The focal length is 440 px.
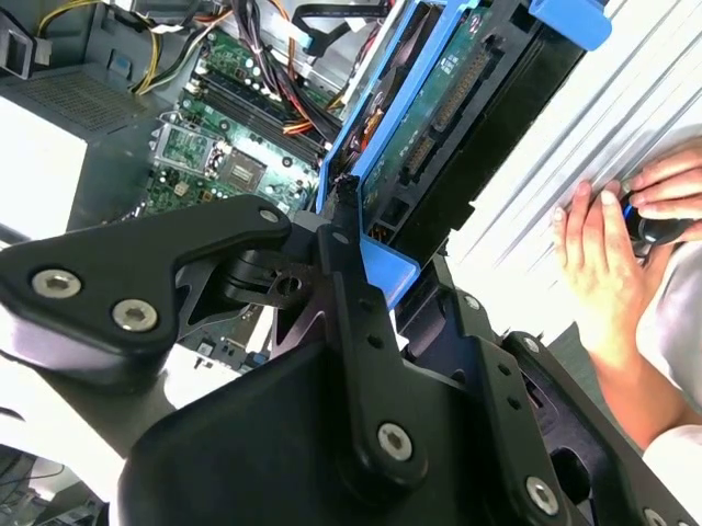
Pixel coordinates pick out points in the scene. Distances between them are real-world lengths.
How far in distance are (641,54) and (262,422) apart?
1.619 feet

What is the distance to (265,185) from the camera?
48.7 cm

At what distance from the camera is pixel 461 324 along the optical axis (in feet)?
0.367

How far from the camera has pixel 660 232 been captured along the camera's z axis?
1.424 ft

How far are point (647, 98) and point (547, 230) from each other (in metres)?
0.160

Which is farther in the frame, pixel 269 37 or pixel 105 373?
pixel 269 37

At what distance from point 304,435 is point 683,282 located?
0.764m

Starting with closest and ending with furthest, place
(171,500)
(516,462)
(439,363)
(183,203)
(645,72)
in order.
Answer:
1. (171,500)
2. (516,462)
3. (439,363)
4. (645,72)
5. (183,203)

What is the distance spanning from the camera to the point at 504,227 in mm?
501

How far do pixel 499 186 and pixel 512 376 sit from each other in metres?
0.421

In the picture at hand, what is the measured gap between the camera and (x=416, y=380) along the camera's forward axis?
0.281 ft

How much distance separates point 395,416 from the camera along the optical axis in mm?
68

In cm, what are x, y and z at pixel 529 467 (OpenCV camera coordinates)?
(3.0, 3.4, 7.1)

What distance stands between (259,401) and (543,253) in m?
0.510

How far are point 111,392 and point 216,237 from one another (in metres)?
0.037

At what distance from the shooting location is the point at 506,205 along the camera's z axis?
0.488m

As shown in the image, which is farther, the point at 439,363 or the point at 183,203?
the point at 183,203

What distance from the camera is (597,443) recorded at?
91 mm

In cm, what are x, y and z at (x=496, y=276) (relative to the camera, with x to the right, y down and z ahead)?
(18.1, 1.9, 53.5)

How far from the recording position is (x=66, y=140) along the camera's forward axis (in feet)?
1.107

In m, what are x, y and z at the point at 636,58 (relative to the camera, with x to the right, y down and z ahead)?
(0.271, -0.191, 0.405)

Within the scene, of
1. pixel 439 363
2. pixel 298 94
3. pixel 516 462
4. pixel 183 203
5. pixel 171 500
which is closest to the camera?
pixel 171 500

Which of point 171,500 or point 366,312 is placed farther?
point 366,312
